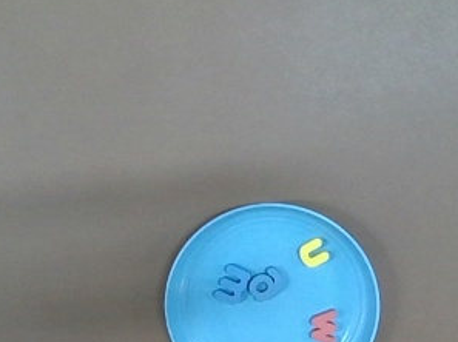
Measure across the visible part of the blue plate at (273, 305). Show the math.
Physical size: about 19.9 cm
Edge pixels: (165, 305), (380, 305)
Size in pixels = 380 - 165 = 215 px
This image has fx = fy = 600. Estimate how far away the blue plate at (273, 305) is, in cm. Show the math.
Distance = focal length * physical size / size in pixels = 600 * 19.9 / 215 = 55.5 cm
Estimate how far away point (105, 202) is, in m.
0.56
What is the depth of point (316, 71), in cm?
52.3
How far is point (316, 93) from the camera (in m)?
0.53
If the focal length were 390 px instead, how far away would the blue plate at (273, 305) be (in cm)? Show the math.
Distance = focal length * physical size / size in pixels = 390 * 19.9 / 215 = 36.1 cm
